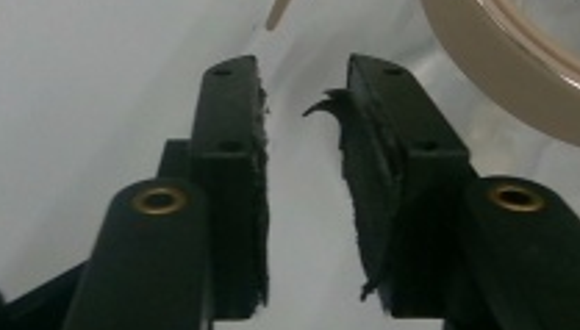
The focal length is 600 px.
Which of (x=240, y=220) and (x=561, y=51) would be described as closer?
(x=240, y=220)

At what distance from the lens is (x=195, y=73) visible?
20.7 cm

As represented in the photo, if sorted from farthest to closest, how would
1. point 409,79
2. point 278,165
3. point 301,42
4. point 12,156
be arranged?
point 301,42, point 278,165, point 12,156, point 409,79

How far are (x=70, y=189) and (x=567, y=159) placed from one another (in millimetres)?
176

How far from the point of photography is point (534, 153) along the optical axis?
226mm

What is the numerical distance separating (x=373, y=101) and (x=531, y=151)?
15.0 centimetres

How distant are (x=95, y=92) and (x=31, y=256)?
0.057m

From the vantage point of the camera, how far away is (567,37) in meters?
0.124

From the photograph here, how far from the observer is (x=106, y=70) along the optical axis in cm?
20.0

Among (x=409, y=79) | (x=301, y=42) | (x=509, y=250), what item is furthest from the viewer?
(x=301, y=42)

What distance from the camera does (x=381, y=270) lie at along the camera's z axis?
0.087m

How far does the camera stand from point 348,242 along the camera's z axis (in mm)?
195

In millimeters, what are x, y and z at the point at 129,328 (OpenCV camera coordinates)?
(-15, 15, 56)

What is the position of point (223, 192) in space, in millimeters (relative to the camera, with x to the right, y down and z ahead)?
(-9, 4, 81)

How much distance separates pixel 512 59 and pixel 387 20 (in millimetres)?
121

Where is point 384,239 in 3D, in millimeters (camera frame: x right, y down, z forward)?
(13, 10, 86)

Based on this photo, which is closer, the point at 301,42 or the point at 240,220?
the point at 240,220

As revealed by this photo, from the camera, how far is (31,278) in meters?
0.169

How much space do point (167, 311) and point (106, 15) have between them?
6.84 inches

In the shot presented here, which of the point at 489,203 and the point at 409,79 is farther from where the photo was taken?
the point at 409,79

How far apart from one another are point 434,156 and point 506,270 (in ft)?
0.066

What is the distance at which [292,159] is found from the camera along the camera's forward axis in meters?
0.203

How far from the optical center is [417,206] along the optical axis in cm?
8.2
